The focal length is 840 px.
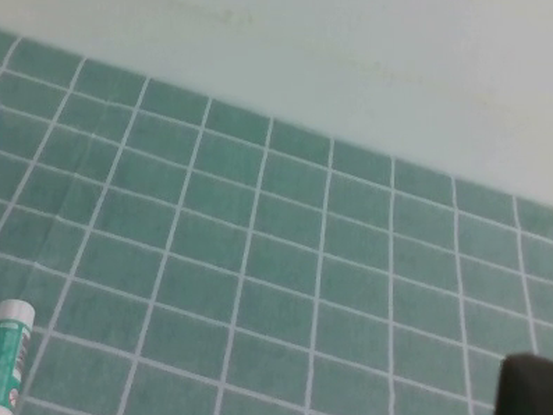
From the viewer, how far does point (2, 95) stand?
54.7 cm

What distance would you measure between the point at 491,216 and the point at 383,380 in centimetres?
19.3

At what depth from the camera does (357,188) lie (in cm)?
60.2

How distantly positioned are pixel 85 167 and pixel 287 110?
6.73 inches

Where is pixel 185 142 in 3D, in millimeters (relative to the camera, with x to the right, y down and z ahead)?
(-62, -45, 575)

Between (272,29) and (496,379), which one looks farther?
(272,29)

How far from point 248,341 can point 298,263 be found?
7.5 centimetres

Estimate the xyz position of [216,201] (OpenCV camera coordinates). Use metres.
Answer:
(-0.039, -0.004, 0.545)

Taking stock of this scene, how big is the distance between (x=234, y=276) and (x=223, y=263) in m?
0.011

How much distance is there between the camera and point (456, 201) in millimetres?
628

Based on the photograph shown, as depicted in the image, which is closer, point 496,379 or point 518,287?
point 496,379

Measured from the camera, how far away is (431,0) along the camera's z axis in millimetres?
561

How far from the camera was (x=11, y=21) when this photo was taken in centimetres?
59.3

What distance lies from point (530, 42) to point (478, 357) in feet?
0.699

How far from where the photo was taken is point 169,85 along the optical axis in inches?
24.05

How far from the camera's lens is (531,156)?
639mm

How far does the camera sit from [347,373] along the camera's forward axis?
484 mm

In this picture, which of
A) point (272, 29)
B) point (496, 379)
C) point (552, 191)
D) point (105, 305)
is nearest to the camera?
point (105, 305)

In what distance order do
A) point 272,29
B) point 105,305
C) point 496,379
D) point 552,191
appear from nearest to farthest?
1. point 105,305
2. point 496,379
3. point 272,29
4. point 552,191

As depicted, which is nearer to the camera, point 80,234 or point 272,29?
point 80,234

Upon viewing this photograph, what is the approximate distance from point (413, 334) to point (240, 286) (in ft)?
0.362

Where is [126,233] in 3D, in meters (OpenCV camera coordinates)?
(-0.090, 0.016, 0.500)

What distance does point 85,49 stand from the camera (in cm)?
60.4
